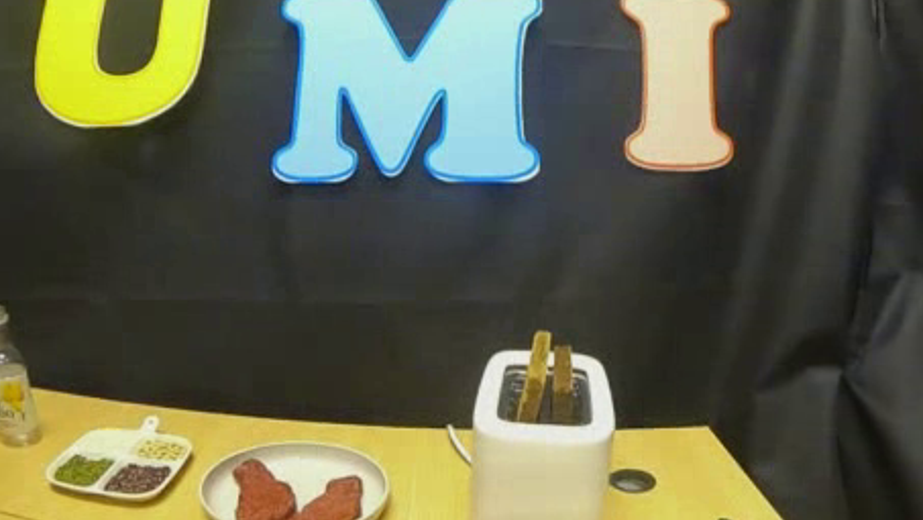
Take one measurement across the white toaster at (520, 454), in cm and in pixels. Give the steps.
Actual size ≈ 11.3 cm
Edges: (471, 454), (610, 454)
Size in the image = 610 - 471 = 139 px
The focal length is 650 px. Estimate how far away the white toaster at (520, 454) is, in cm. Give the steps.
Depth = focal length × actual size / size in the image = 650 × 11.3 / 139 = 52.8 cm
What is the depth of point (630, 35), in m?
0.88
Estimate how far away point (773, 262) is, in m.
0.93
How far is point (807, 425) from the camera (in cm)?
86.8
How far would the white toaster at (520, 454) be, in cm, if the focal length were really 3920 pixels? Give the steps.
Depth = focal length × actual size / size in the image = 3920 × 11.3 / 139 = 318.7 cm
